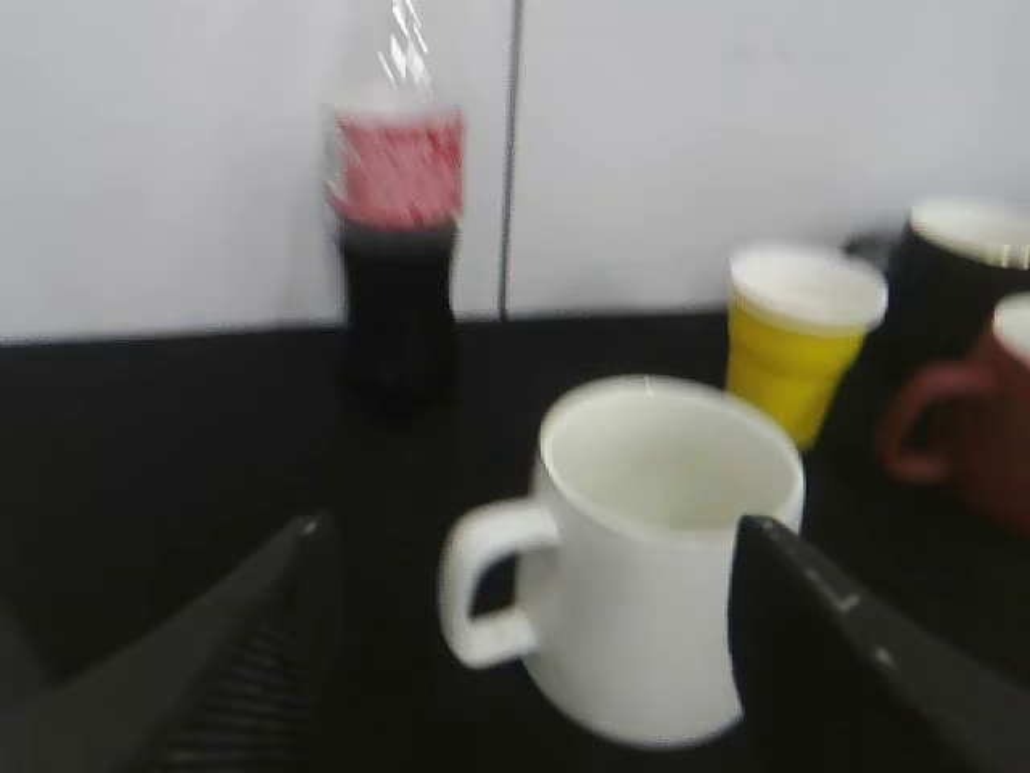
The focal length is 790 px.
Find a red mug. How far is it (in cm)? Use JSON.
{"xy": [977, 451], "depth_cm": 35.6}
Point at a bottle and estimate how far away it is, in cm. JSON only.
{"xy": [398, 136], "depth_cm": 34.3}
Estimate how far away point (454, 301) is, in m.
0.503
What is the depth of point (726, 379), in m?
0.455
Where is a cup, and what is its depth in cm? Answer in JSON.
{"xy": [789, 345], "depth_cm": 36.6}
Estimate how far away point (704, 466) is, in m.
0.269
